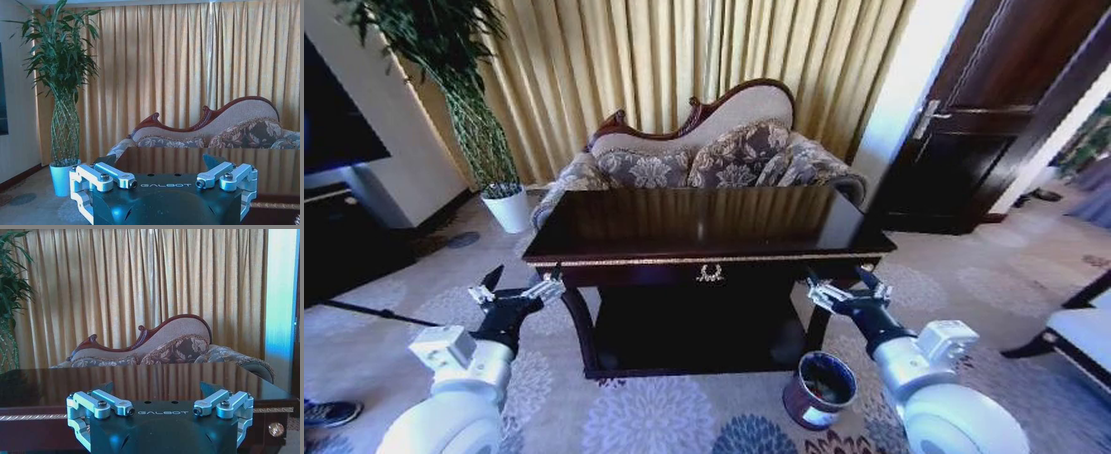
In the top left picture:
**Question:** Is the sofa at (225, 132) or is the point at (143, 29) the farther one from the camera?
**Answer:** point at (143, 29)

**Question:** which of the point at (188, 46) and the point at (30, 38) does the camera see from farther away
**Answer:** point at (188, 46)

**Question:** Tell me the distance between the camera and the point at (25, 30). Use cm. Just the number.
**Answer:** 204

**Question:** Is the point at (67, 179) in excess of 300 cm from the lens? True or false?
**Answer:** False

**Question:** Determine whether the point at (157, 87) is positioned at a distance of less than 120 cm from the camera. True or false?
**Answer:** False

